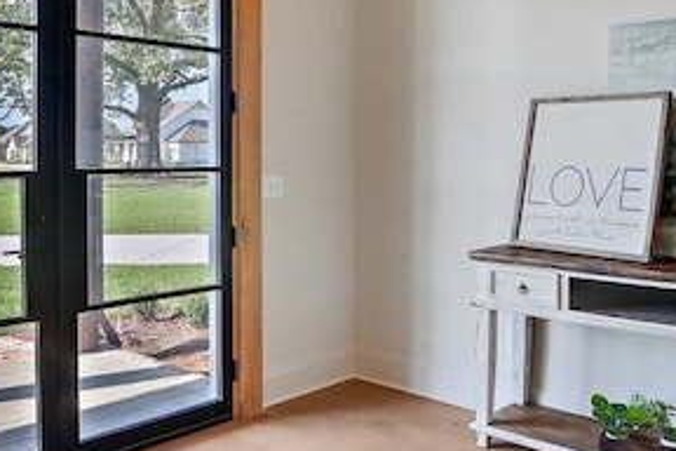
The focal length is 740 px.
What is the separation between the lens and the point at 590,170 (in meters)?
3.32

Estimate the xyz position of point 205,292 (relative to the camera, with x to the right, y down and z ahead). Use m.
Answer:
(-0.66, 0.33, 3.77)

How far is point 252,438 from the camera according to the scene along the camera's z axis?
143 inches

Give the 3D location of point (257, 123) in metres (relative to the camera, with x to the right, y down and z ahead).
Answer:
(-0.42, -0.53, 3.80)

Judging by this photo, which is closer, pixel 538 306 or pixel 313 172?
pixel 538 306

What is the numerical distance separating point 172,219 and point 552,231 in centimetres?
179

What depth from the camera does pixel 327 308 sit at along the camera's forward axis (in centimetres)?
434

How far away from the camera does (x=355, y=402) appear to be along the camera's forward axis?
4.09 metres

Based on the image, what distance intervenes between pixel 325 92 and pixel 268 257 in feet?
3.25

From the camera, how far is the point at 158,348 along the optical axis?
3616 millimetres

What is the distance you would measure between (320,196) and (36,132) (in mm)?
1679

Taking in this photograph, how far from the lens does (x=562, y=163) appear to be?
3423mm

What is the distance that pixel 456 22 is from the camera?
153 inches

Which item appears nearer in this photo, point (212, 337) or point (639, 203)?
point (639, 203)

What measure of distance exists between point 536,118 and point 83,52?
2.10 meters

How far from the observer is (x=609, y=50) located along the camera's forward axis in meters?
3.34

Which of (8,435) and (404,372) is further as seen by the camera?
(404,372)

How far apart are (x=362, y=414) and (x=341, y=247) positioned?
3.16 feet

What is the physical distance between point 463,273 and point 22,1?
252cm

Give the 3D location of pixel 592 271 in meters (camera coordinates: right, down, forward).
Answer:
(1.03, 0.18, 3.01)

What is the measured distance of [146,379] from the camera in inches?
141
